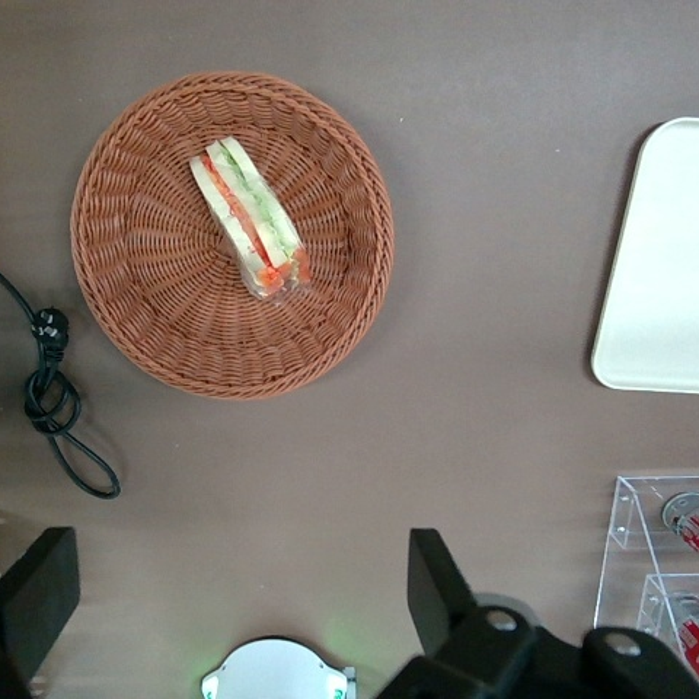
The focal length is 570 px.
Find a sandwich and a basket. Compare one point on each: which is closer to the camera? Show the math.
Sandwich: at (258, 226), depth ~ 45.6 cm
Basket: at (163, 290), depth ~ 56.9 cm
Depths: 45.6 < 56.9
Closer to the camera: sandwich
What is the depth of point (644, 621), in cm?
62.9
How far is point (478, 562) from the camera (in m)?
0.677
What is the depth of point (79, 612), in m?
0.715
